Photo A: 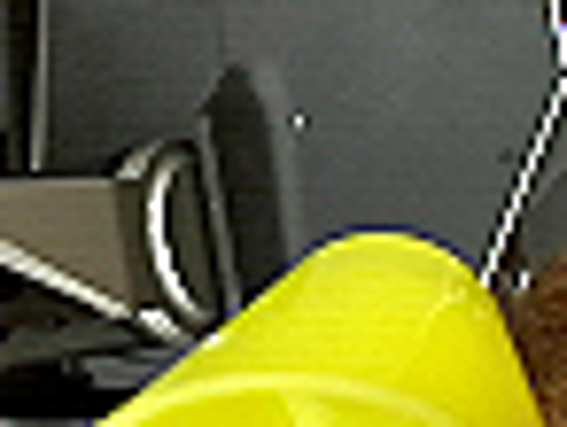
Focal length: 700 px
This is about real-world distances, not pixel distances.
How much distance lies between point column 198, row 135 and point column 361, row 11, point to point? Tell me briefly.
13.7 cm
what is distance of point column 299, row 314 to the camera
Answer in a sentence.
I'd estimate 14.7 cm.
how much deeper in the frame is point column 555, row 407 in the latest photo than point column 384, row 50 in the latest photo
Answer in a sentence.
The gap is 23.8 cm.
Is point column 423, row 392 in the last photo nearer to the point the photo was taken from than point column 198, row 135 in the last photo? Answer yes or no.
Yes.
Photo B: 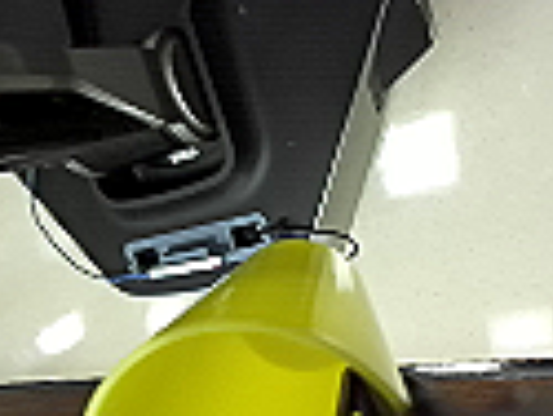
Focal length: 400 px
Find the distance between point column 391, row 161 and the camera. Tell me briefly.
Around 72.4 cm.
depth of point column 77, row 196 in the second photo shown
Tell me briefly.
Roughly 59.3 cm.
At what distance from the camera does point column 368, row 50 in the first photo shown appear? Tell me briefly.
Estimated at 44.7 cm.
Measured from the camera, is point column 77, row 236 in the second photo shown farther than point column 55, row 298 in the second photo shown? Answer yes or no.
No.
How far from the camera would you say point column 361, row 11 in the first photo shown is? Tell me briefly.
Maybe 45.1 cm.
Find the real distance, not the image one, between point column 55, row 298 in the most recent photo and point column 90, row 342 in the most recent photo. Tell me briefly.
Just about 15.6 cm.
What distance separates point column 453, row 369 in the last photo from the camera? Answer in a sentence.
I'd say 81.4 cm.
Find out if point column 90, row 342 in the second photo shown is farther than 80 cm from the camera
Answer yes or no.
Yes.
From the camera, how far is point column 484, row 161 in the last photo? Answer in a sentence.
The camera is 67.0 cm from point column 484, row 161 in the last photo.
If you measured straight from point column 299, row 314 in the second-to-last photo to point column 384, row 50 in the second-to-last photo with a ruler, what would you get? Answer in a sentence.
It's about 32.7 cm.
